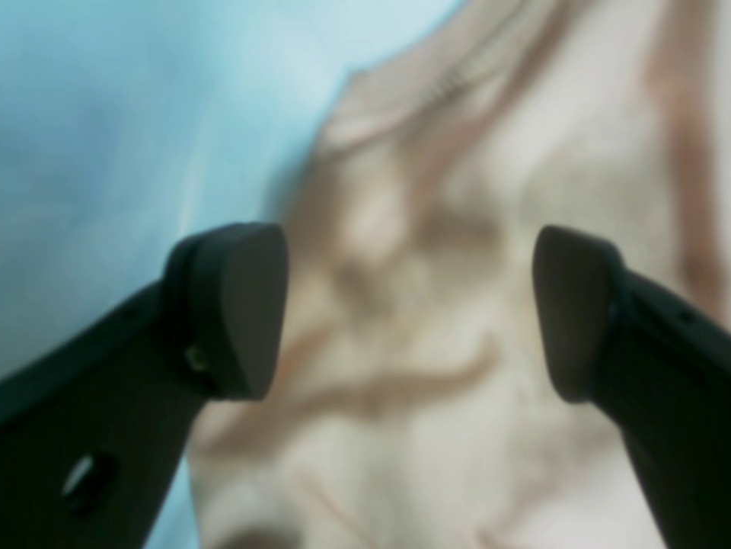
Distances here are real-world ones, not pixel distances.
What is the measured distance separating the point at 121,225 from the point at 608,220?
201 millimetres

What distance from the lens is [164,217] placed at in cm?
17.4

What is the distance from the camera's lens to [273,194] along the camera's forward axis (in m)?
0.174

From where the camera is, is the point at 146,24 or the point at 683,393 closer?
the point at 683,393

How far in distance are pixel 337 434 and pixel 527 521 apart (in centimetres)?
9.0

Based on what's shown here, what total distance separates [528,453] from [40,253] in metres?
0.214

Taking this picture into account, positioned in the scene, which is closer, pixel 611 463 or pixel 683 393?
pixel 683 393

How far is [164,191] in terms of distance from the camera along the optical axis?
0.570 ft

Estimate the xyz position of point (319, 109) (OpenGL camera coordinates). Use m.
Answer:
(-0.018, 0.067, -0.172)

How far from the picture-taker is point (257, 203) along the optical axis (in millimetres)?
174

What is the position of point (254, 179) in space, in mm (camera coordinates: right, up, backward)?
(-44, 38, -173)

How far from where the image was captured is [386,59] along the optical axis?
17.1 cm

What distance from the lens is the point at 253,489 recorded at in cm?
17.7

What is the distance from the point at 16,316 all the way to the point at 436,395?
17.0 cm

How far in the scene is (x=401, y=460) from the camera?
175 millimetres

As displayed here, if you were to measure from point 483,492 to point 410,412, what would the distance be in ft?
0.153

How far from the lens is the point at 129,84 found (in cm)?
17.3

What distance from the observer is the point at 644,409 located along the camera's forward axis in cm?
6.5

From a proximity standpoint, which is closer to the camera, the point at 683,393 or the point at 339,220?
the point at 683,393

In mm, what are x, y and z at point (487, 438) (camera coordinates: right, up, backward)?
(52, -69, -173)

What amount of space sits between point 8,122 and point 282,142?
107 mm
